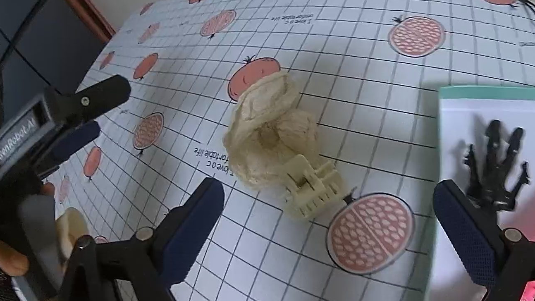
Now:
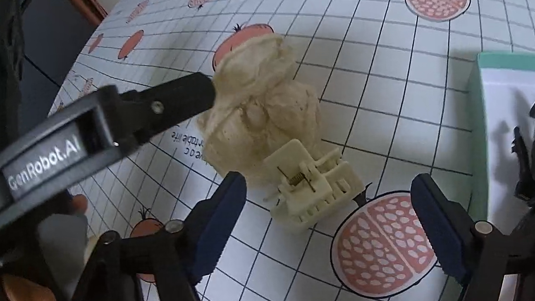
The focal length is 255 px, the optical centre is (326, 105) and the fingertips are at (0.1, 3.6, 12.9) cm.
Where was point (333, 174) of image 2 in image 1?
[326, 179]
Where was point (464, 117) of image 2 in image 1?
[430, 137]
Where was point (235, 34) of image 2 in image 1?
[246, 66]
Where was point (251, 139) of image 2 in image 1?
[266, 154]
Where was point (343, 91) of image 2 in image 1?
[336, 117]
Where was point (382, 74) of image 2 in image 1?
[366, 103]
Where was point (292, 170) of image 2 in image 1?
[299, 176]
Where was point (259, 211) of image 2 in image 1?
[271, 209]
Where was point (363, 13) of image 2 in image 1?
[354, 50]
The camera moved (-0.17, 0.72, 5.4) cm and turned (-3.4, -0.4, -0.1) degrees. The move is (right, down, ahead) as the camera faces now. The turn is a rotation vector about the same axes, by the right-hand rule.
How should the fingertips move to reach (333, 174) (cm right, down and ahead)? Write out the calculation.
Same point in image 1: (326, 179)
Lens distortion: small
Corrected for the turn = (326, 179) rotated by (3.4, 0.4, 0.1) degrees = (328, 163)
Parallax in y = 163 − 174 = -11 px
Pixels from centre = 163 − 105 = 58 px
Depth = (focal length × move down − pixels from centre × move ahead) / parallax = (255 × 0.72 − 58 × 5.4) / (-11) = (183.6 − 313.2) / (-11) = -129.6 / (-11) = 11.8 cm
Right of the camera = (x − centre x) × depth / focal length = (333 − 326) × 11.8 / 255 = 0.3 cm
Down from the camera = (y − centre y) × depth / focal length = (174 − 105) × 11.8 / 255 = 3.2 cm
Offset = (right, down, depth) − fingertips = (0.3, 3.2, 11.8) − (0.1, 3.6, 12.9) = (0.2, -0.4, -1.1) cm
Between the fingers? yes
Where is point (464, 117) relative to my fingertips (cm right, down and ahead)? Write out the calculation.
Same point in image 1: (430, 137)
Lens distortion: too large to triangulate
Depth ≈ 15.3 cm
Right of the camera ≈ 9.2 cm
Down from the camera ≈ 0.8 cm
Offset = (right, down, depth) − fingertips = (9.2, 0.8, 15.3) − (0.1, 3.6, 12.9) = (9.1, -2.8, 2.4) cm
Between the fingers? no
